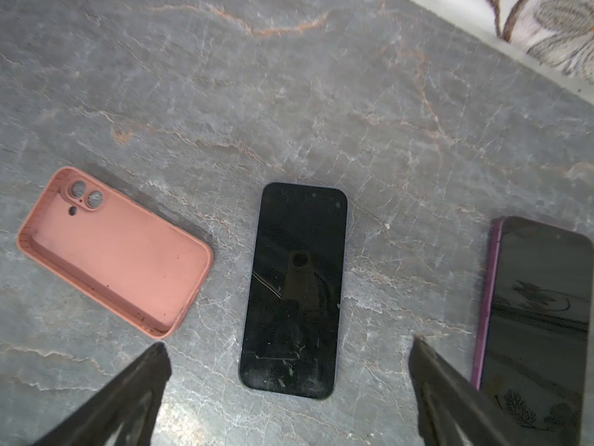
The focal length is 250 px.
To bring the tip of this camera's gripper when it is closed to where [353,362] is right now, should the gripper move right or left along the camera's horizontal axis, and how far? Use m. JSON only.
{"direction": "right", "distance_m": 0.047}

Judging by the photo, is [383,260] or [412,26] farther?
[412,26]

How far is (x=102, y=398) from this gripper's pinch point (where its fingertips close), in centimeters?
5.6

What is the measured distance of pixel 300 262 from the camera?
19.8cm

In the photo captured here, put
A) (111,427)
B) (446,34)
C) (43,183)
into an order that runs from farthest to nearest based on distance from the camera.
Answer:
(446,34) > (43,183) > (111,427)

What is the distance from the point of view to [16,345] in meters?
0.190

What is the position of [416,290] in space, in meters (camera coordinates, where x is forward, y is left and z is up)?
(0.205, -0.094, -0.049)

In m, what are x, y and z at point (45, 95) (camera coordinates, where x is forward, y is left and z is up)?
(0.223, 0.237, 0.112)

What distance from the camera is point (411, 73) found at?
9.25 inches

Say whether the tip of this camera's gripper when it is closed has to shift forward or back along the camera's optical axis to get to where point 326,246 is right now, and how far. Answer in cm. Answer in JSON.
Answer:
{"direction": "forward", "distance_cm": 10.4}

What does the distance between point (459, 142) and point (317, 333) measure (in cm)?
19.3

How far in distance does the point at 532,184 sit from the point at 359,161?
146 millimetres

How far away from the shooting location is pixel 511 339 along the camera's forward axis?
193 mm

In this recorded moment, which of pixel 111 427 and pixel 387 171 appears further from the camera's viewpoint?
pixel 387 171

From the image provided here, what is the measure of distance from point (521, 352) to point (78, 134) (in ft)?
1.300

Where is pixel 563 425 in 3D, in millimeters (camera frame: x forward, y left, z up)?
(185, -182, -130)

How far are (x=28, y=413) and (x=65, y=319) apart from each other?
6.3 centimetres

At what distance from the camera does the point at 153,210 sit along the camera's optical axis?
0.685ft

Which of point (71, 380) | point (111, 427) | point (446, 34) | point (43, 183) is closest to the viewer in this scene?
point (111, 427)

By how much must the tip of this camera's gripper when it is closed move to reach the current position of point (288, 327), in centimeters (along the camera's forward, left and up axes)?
(9.5, 0.1, -2.5)

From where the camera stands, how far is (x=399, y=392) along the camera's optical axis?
0.193 m

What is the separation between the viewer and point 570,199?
0.219m

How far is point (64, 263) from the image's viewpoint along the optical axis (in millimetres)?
199

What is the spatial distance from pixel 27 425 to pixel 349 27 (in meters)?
0.407

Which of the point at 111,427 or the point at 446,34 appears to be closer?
the point at 111,427

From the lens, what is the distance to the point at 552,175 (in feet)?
0.730

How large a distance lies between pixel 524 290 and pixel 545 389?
0.207ft
